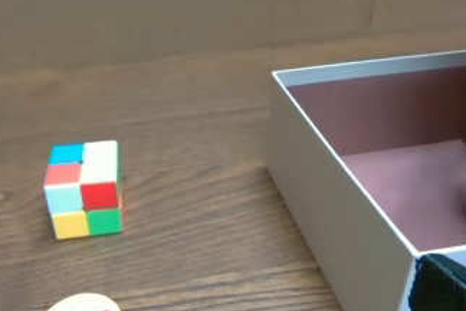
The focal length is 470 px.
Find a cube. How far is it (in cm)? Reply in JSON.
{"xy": [81, 174], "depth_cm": 32.2}
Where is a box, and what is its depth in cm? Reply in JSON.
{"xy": [397, 130], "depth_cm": 41.1}
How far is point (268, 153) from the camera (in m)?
0.40
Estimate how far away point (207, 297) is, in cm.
29.2
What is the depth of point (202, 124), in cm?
47.0
